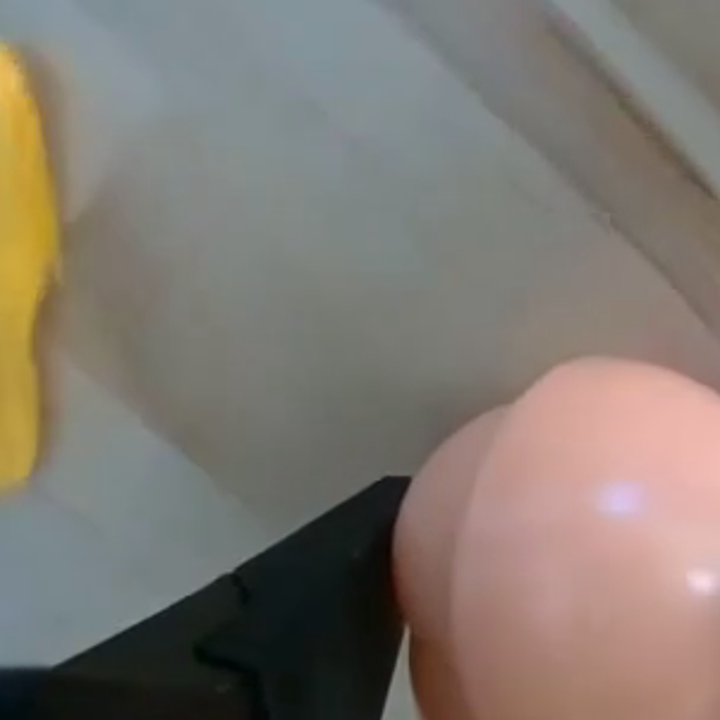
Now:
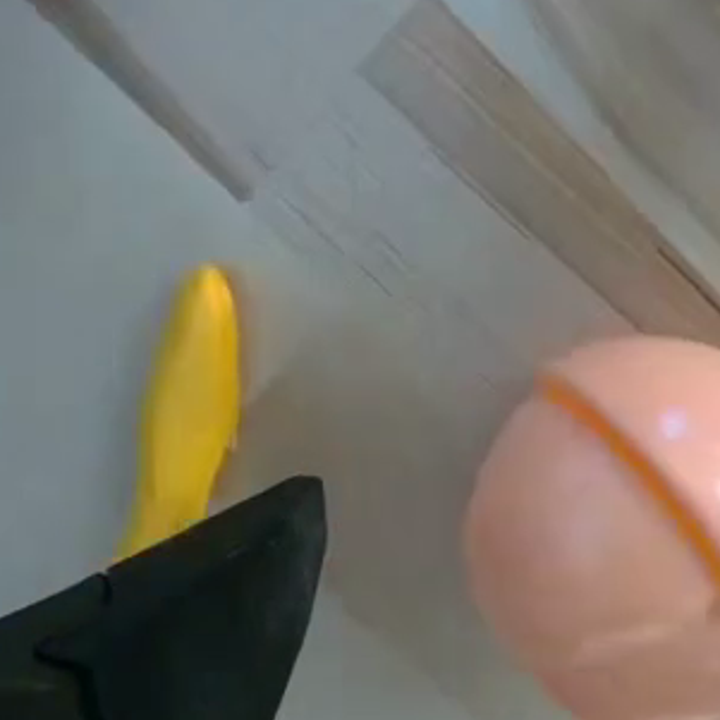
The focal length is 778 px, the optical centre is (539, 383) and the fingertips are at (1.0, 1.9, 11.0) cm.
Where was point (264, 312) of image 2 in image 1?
[73, 103]
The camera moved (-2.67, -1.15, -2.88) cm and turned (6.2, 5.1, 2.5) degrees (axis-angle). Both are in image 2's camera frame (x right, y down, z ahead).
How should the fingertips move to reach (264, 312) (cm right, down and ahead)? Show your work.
Match in image 1: (73, 103)
Lens distortion: small
With the camera's turn undone = (73, 103) rotated by (-6.2, -5.1, -2.5) degrees = (-20, 204)
Parallax in x = -20 - 264 = -284 px
Pixels from centre = -20 - 539 = -559 px
Depth = (focal length · move right - pixels from centre · move ahead) / parallax = (778 · (-2.67) - (-559) · (-2.88)) / (-284) = (-2077.26 - 1609.92) / (-284) = -3687.18 / (-284) = 13.0 cm
Right of the camera = (x - centre x) · depth / focal length = (264 - 539) · 13.0 / 778 = -4.6 cm
Down from the camera = (y - centre y) · depth / focal length = (312 - 383) · 13.0 / 778 = -1.2 cm
From the fingertips = (right, down, depth) - fingertips = (-4.6, -1.2, 13.0) - (1.0, 1.9, 11.0) = (-5.6, -3.1, 2.0) cm
If I closed now, would that point be between the fingertips? no
